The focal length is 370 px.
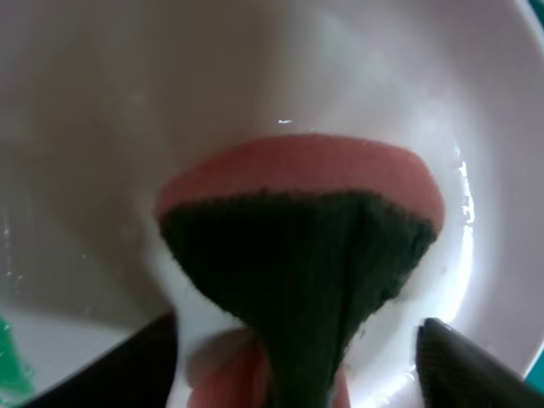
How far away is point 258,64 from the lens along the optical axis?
0.07 meters

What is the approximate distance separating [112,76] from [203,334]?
67 mm

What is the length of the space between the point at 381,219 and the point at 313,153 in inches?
0.81

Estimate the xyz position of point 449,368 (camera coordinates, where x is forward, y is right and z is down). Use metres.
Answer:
(0.073, 0.037, 0.034)

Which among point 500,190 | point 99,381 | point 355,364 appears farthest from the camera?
point 355,364

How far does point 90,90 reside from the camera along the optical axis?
0.07 metres

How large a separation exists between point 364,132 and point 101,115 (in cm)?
5.4

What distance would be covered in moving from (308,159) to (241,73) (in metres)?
0.02

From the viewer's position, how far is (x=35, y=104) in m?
0.07

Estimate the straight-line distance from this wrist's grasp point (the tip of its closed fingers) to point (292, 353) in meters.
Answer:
0.03

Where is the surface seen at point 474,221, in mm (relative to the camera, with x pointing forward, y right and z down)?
(92, 53, 5)

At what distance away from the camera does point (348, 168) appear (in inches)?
2.96

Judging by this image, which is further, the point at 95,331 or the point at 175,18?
the point at 95,331

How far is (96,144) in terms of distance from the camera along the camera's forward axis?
0.255 feet

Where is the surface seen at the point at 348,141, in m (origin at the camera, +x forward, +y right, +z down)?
(0.079, 0.017, -0.014)

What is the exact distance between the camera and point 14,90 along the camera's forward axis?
7.2 cm

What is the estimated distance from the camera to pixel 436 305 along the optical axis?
0.342 feet

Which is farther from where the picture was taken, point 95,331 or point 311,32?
point 95,331

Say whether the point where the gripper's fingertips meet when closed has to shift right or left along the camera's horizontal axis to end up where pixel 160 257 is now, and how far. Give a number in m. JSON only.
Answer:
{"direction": "left", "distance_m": 0.032}

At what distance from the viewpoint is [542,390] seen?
138 mm

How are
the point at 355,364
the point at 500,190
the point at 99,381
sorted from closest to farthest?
the point at 99,381 → the point at 500,190 → the point at 355,364

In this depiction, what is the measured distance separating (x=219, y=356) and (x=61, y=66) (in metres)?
0.08

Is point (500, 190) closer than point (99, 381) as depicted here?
No

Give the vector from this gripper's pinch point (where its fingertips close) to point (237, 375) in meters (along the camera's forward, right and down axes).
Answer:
(0.004, -0.015, 0.012)

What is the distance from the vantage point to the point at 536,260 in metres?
0.09

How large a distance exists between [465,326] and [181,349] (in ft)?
0.27
